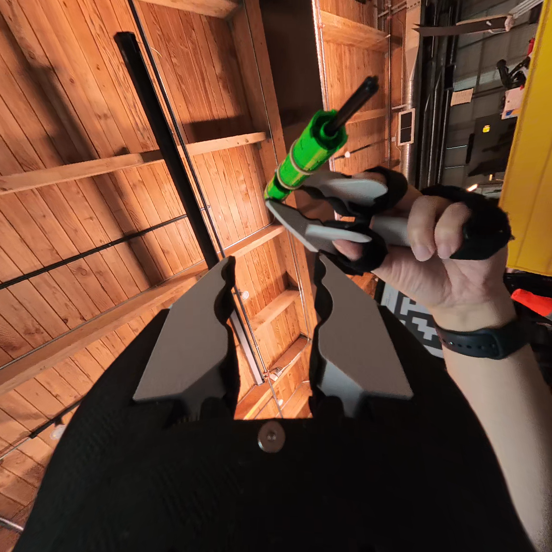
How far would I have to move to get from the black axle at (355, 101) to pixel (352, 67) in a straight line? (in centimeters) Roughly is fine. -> Roughly 619 cm
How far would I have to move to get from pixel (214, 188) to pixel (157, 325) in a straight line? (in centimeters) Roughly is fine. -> Roughly 310 cm
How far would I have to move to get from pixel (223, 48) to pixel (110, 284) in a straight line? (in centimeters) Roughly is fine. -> Roughly 291 cm
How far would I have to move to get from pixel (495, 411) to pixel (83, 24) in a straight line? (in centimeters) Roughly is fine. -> Roughly 316 cm
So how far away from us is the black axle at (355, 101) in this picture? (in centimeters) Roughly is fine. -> Roughly 7 cm
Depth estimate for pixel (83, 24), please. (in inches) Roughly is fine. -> Roughly 72 in
